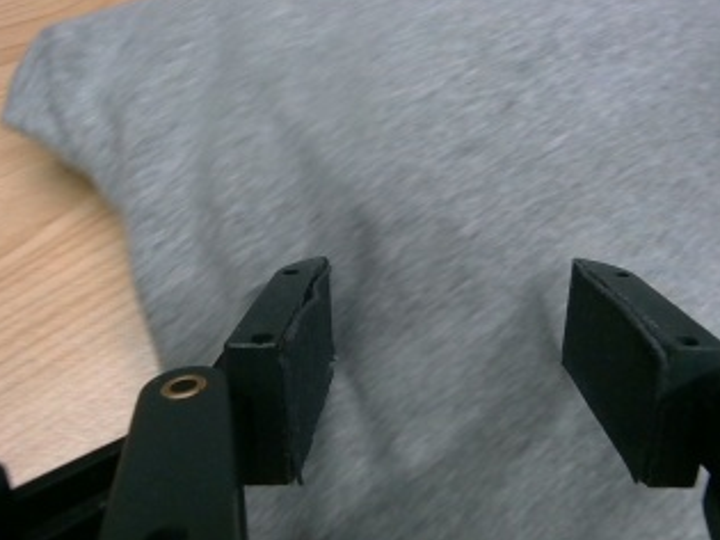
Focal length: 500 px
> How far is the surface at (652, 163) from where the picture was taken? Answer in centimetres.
11.6 cm
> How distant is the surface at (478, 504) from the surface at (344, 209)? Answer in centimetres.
6.2 cm
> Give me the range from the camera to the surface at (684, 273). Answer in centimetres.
10.6 cm
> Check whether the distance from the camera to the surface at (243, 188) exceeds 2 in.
yes
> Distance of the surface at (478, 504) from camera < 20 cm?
yes
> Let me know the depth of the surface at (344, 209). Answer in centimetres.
10.4 cm
